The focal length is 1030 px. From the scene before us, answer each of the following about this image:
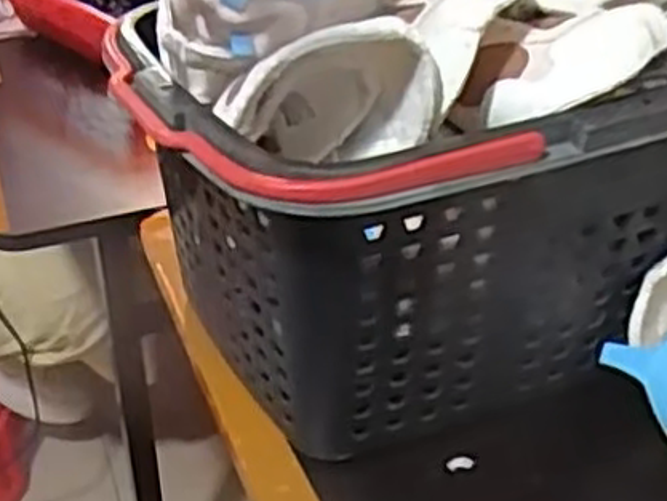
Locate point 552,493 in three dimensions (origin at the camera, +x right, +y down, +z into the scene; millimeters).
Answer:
(105, 120, 525)

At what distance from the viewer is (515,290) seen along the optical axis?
0.517 meters

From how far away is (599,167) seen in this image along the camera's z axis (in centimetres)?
49.7

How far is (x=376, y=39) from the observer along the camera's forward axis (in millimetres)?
459

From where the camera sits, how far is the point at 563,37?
1.596 ft

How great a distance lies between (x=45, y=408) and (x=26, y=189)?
0.717 m

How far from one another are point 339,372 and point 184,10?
0.614 feet

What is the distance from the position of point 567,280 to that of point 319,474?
0.155 metres

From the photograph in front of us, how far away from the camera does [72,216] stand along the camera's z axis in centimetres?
75.2

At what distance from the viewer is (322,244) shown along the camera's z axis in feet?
1.512

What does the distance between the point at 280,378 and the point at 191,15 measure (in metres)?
0.184

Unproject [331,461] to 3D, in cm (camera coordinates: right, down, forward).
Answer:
(-0.1, 10.8, 53.2)

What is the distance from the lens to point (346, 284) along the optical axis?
1.548ft

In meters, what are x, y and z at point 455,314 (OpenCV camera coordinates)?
(0.056, 0.031, 0.508)

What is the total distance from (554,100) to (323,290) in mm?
128

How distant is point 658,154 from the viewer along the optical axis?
51.4cm

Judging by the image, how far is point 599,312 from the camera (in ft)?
1.827
